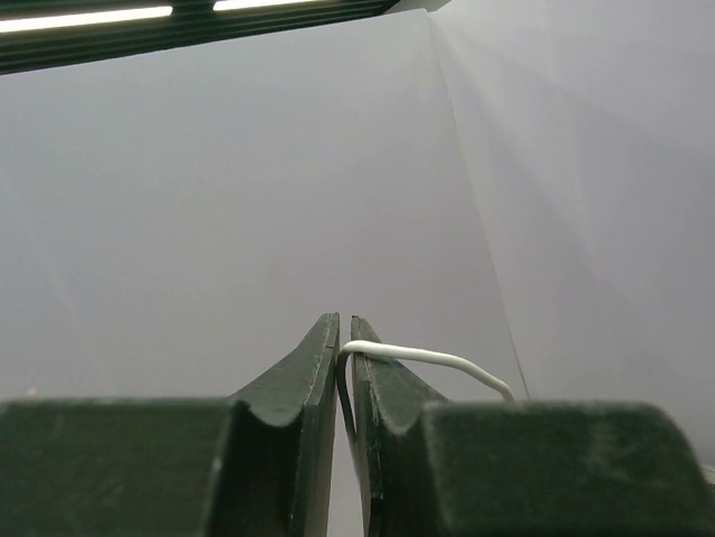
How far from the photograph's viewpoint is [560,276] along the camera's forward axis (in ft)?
3.029

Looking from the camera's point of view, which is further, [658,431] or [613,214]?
[613,214]

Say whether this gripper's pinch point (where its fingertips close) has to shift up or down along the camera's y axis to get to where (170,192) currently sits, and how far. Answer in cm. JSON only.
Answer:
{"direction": "up", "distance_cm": 14.2}

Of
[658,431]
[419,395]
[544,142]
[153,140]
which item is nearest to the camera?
[658,431]

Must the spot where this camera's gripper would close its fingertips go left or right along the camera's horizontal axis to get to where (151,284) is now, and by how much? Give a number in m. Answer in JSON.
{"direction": "left", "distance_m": 0.302}

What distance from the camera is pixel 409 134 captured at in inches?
36.10

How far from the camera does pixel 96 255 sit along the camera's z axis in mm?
633

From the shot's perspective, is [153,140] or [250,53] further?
[250,53]

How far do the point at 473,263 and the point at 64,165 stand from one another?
0.815 meters

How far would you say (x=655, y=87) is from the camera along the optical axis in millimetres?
658

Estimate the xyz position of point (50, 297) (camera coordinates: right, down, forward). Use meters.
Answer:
(-0.416, 0.034, 0.606)

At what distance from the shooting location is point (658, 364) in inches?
32.43

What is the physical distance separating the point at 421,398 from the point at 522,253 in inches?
38.31

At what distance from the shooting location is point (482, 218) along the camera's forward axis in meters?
1.029

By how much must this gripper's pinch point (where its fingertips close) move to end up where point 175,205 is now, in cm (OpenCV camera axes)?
(-27.1, -12.4, 53.9)

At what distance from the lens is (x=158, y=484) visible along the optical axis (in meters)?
0.030

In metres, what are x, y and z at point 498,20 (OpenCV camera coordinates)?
(0.281, -0.470, 0.811)

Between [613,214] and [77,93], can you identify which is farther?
[613,214]

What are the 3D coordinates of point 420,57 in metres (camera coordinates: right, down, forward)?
(0.153, -0.457, 0.928)

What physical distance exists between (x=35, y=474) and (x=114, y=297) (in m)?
0.696

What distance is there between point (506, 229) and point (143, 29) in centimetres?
326.3

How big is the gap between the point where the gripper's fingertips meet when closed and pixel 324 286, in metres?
0.674

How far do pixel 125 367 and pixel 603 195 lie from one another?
853 mm

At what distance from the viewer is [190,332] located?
27.59 inches

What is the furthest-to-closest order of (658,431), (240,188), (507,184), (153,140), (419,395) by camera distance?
(507,184) > (240,188) > (153,140) > (419,395) > (658,431)

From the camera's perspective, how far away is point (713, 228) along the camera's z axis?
2.199 ft

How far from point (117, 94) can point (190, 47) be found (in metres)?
0.142
